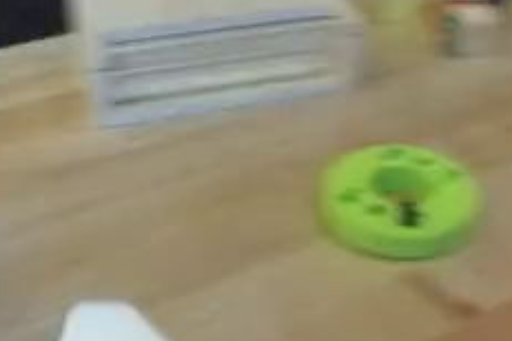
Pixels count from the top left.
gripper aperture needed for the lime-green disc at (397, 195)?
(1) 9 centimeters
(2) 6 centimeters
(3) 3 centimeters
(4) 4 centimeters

1

